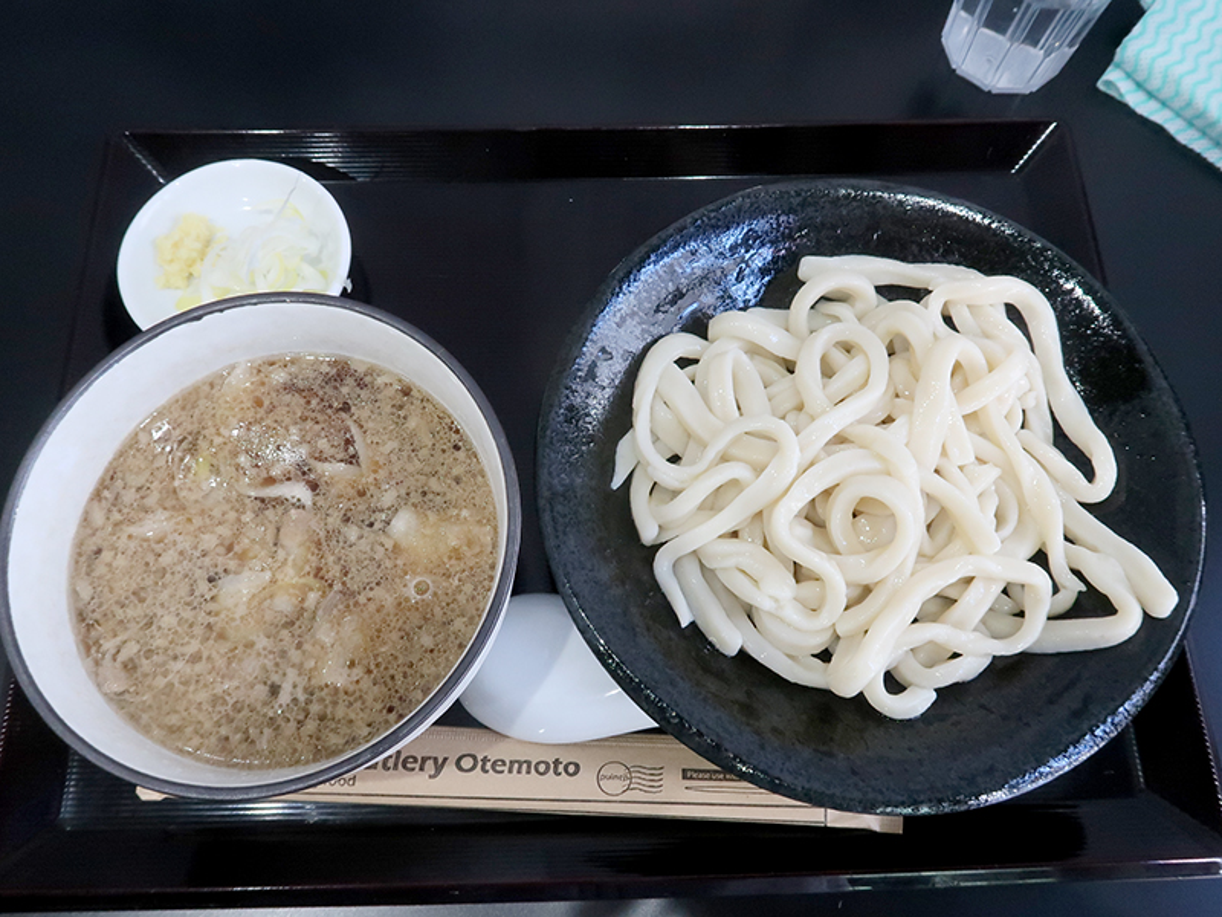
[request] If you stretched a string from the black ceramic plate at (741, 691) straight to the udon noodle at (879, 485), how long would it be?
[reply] 8.8 centimeters.
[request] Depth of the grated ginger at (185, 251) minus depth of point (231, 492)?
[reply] 10.9 centimeters.
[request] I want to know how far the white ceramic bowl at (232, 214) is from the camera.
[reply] 42.4 centimeters.
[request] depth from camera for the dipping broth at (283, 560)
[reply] 29.1 centimeters.
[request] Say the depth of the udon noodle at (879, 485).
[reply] 33.2 centimeters.
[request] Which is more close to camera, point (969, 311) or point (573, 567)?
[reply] Point (573, 567).
